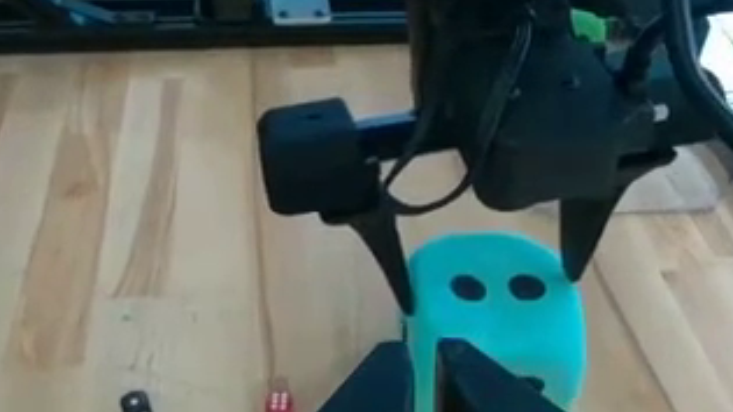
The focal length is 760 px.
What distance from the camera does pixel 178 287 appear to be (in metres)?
0.452

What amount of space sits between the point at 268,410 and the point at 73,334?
0.123m

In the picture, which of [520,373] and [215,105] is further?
[215,105]

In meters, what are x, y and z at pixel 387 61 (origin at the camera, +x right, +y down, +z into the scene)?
(0.018, -0.122, 0.657)

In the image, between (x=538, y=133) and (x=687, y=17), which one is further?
(x=538, y=133)

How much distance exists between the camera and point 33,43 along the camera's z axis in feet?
2.073

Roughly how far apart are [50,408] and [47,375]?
0.070ft

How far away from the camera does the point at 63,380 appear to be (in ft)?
1.304

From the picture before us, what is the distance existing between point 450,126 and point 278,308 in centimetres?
20.4

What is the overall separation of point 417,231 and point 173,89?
0.243m

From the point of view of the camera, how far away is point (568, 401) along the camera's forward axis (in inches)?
14.01

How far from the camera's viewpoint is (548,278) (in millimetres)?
366

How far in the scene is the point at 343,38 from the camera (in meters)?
0.672

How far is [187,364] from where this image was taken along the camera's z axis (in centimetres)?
41.0

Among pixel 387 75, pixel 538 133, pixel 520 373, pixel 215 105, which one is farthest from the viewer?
pixel 387 75

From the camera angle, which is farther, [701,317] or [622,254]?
[622,254]

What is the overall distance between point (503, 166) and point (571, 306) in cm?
13.6

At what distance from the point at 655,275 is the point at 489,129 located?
282 millimetres

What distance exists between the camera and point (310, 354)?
0.420 meters

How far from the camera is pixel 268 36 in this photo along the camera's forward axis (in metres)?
0.662

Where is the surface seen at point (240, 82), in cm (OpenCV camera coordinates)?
(-10.2, -9.9, 62.4)

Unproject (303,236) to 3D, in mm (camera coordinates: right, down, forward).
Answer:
(-40, 20, 492)

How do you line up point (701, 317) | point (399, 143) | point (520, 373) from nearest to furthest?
point (399, 143), point (520, 373), point (701, 317)
